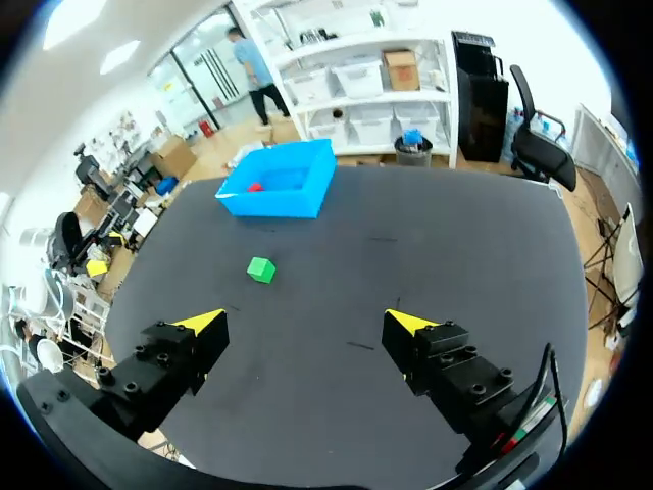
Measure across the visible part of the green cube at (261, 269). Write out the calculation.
Actual size ≈ 4.4 cm
Endpoints: (249, 263), (274, 276)
Apparent size = √((274 - 249)² + (276 - 263)²) = 28 px
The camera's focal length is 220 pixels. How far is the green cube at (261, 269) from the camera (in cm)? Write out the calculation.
Depth = focal length × actual size / apparent size = 220 × 4.4 / 28 = 34.6 cm
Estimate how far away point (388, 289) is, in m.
0.269
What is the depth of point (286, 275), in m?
0.337
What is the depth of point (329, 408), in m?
0.201
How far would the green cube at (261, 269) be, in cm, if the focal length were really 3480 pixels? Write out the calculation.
Depth = focal length × actual size / apparent size = 3480 × 4.4 / 28 = 546.9 cm
